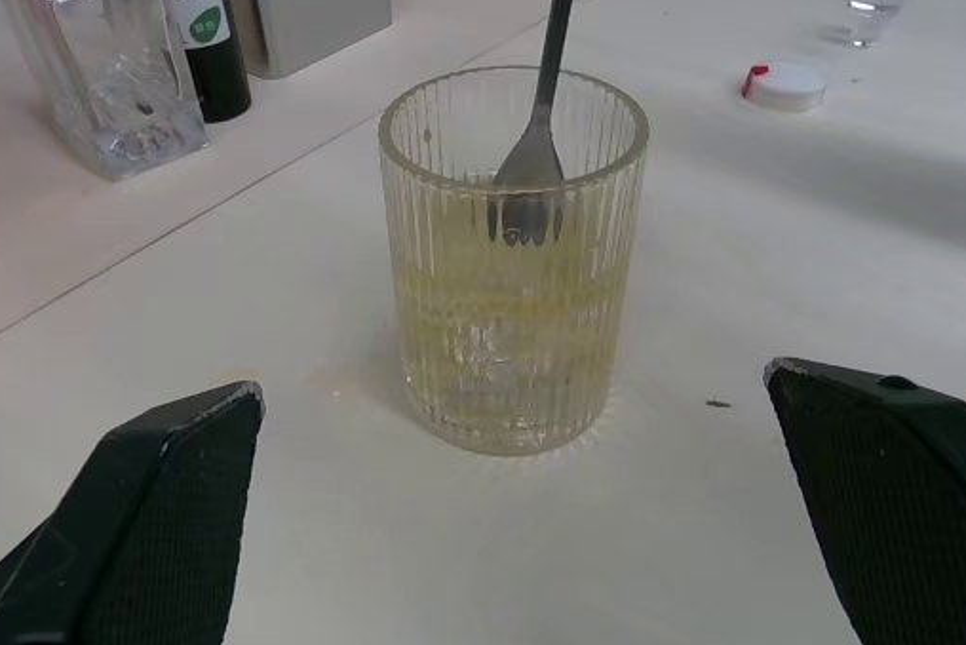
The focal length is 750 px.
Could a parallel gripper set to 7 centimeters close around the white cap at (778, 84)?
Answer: yep
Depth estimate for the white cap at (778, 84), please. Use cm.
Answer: ~37.9 centimeters
